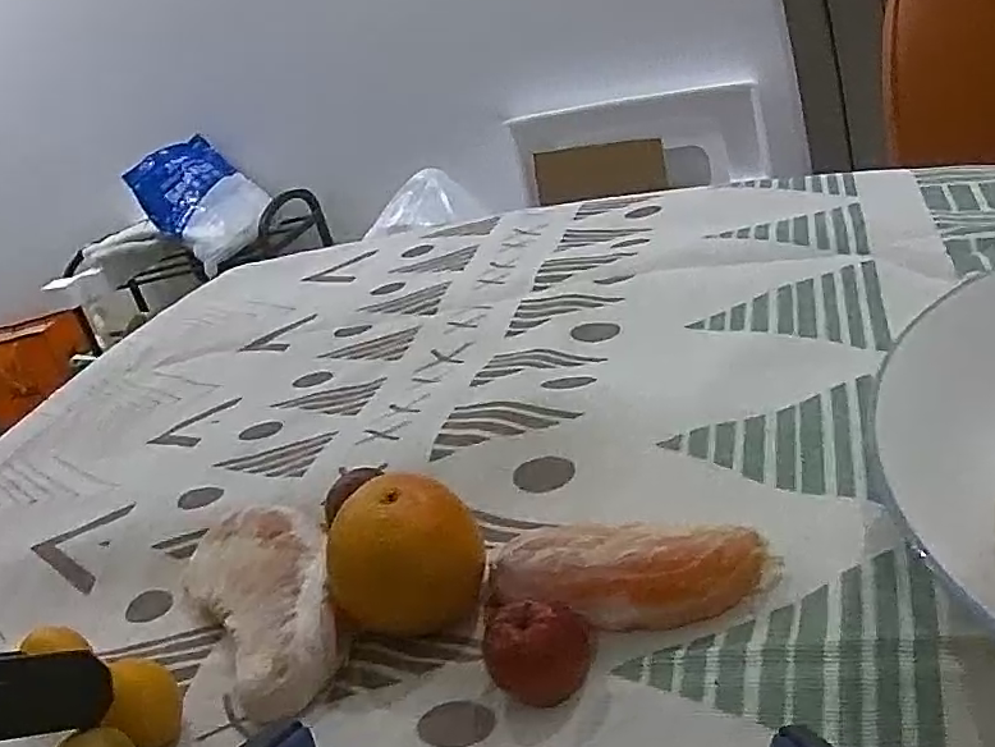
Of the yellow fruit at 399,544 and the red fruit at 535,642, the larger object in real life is the yellow fruit.
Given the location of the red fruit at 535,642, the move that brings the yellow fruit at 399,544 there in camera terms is 3.3 centimetres to the right, 2.1 centimetres down and 2.4 centimetres back.
